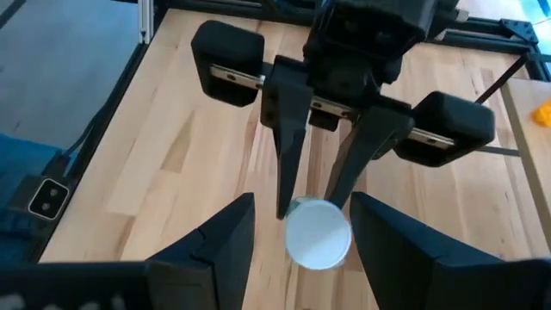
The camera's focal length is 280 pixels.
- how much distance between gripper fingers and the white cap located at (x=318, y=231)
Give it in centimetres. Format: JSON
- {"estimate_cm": 1.2}
